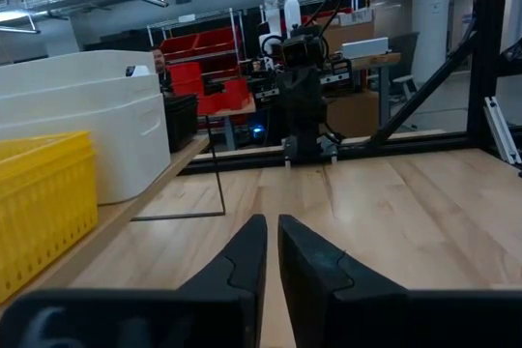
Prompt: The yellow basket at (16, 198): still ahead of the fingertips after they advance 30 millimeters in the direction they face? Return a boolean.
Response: True

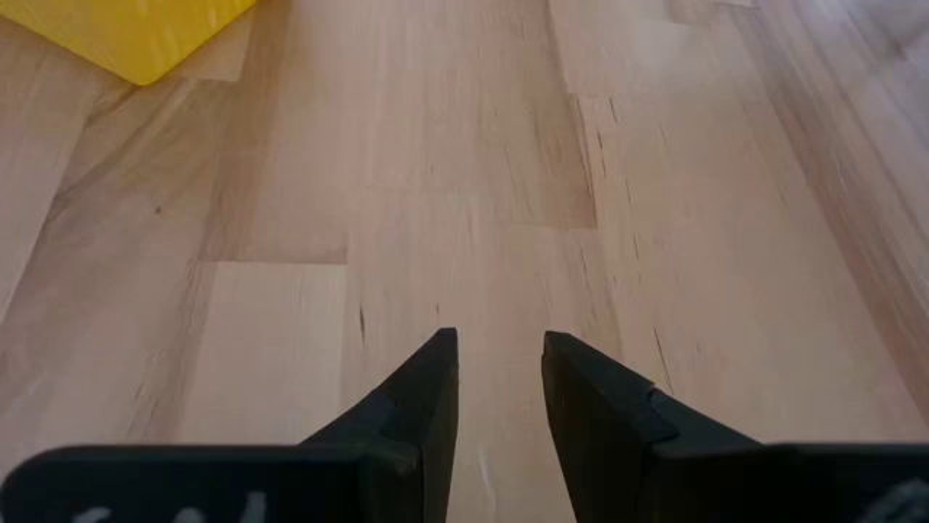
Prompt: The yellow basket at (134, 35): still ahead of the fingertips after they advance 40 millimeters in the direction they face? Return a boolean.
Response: True

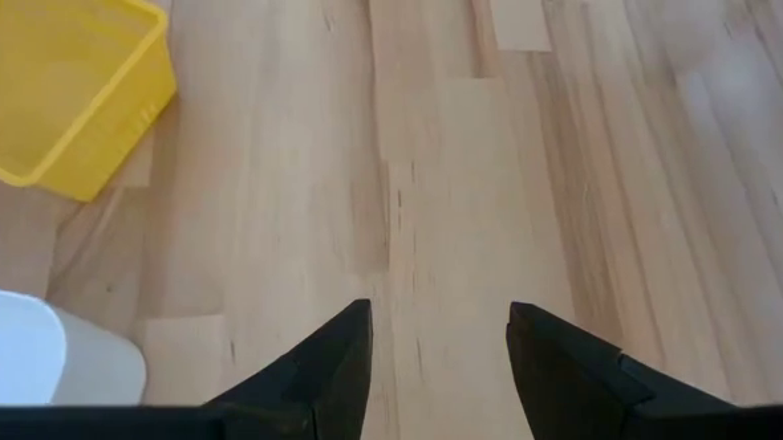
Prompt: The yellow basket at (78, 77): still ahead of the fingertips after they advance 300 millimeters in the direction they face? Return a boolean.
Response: False

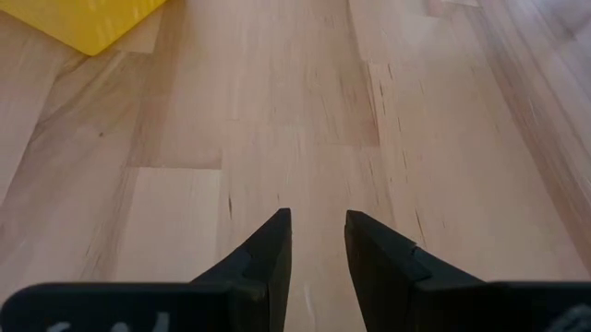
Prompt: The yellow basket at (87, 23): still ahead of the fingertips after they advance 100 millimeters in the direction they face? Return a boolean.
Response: False

